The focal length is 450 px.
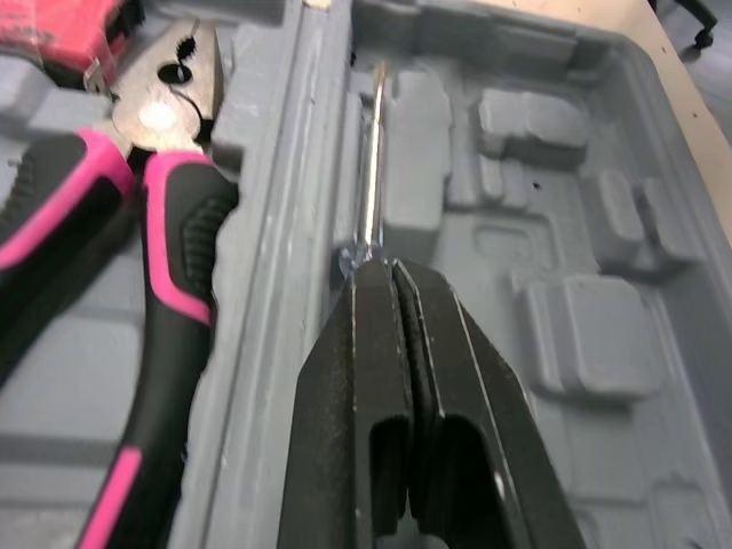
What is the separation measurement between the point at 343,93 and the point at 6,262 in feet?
0.309

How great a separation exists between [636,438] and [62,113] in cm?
17.1

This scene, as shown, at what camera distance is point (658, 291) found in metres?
0.130

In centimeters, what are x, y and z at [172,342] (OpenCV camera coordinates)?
(-4.0, 1.4, 9.1)

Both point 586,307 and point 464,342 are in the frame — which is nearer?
point 464,342

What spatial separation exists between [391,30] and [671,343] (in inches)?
5.36

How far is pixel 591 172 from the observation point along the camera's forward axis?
14.6 centimetres

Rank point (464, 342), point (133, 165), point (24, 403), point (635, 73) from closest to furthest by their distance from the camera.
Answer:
1. point (464, 342)
2. point (24, 403)
3. point (133, 165)
4. point (635, 73)

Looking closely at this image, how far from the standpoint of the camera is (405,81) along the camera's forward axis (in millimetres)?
142

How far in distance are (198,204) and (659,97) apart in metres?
0.159

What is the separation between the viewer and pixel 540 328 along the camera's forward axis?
0.109 m

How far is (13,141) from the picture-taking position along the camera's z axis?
0.123 metres

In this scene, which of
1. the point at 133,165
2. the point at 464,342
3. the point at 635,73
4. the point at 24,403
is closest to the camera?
the point at 464,342

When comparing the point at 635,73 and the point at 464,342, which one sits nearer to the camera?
the point at 464,342

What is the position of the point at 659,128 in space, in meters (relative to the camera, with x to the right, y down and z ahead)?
(0.100, -0.049, 0.150)

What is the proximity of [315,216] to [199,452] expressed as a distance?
57 millimetres

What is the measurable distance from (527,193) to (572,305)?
0.043m

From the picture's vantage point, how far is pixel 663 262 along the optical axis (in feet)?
0.414

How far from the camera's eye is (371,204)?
0.384 feet

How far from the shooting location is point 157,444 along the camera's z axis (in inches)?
3.25

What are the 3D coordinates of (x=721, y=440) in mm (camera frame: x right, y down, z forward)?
(87, 41, 108)

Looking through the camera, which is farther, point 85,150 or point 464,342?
point 85,150

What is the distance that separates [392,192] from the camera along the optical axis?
118 mm
